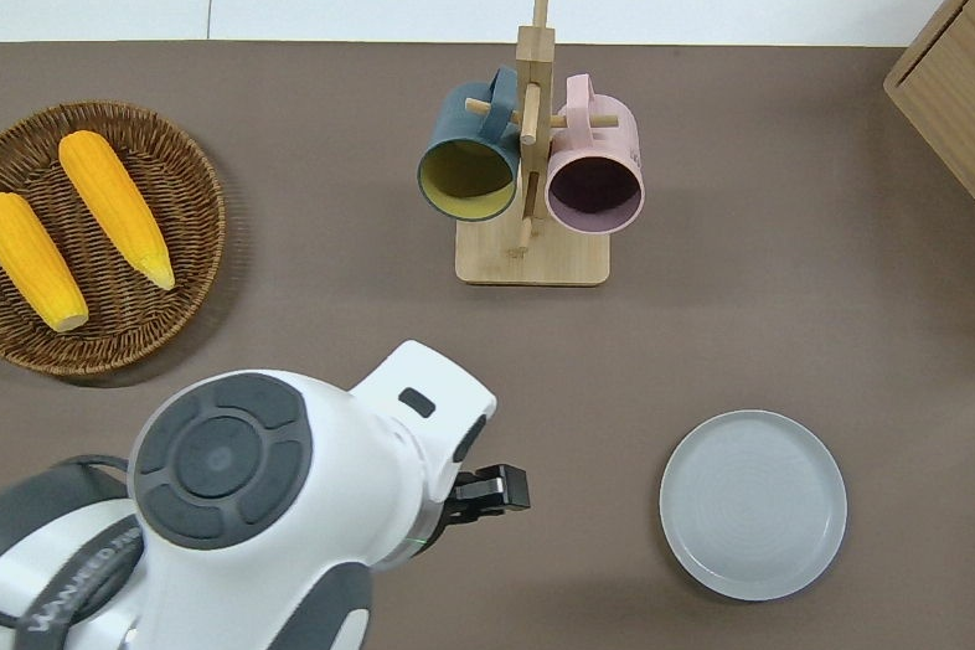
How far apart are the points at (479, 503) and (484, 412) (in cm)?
13.2
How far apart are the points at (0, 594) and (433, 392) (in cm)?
21.4
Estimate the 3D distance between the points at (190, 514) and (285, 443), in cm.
4.1
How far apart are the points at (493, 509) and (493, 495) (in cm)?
4.6
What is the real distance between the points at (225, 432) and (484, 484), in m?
0.250
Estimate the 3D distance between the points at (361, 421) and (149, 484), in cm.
8.7
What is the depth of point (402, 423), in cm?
46.1
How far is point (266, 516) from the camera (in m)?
0.314
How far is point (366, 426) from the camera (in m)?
0.376
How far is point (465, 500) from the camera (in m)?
0.555
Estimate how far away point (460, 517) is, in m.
0.576
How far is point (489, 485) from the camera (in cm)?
55.5
